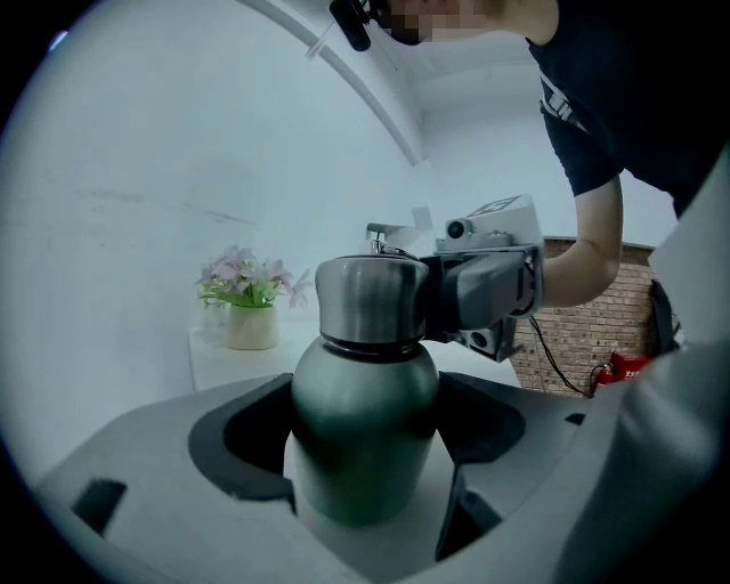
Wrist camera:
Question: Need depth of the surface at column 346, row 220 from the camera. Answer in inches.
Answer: Looks like 29.5 in.

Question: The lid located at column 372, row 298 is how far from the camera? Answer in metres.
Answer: Maybe 0.074 m.

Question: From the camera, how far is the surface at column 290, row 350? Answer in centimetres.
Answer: Looks like 30.1 cm.

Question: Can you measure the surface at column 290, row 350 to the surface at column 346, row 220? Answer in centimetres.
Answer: Looks like 62.8 cm.

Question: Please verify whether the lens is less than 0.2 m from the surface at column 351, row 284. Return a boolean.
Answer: true

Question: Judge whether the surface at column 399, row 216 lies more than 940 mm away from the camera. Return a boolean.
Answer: true

